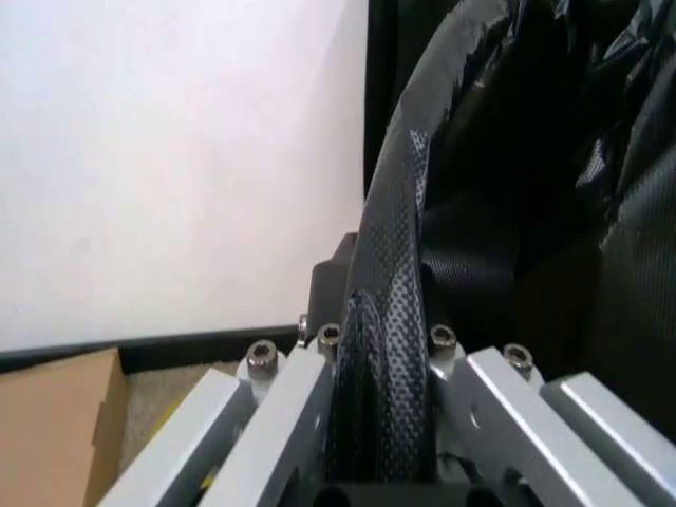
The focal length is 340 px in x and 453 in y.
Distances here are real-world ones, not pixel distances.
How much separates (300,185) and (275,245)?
0.081 m

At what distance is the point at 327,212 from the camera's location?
0.488 meters

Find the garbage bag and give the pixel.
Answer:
(386, 307)

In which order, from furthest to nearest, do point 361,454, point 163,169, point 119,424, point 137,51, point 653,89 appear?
1. point 119,424
2. point 163,169
3. point 137,51
4. point 653,89
5. point 361,454

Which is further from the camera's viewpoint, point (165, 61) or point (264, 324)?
point (264, 324)

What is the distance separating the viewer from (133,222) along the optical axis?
0.458m

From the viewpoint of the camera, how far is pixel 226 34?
379 mm

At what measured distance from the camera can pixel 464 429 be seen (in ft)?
0.256

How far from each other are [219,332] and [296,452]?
530 millimetres

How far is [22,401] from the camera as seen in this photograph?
43.5 centimetres

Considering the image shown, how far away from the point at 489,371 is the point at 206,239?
1.526 ft

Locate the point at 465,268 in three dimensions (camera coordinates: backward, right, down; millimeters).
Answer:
(-150, 56, 4)

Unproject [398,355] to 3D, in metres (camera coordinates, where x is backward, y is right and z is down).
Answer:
(-0.084, 0.015, 0.018)

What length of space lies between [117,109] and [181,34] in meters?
0.104

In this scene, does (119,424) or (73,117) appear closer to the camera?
(73,117)

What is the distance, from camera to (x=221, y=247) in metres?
0.491

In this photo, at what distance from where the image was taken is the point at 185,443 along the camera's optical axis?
0.062m

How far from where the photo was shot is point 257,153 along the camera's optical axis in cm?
44.0
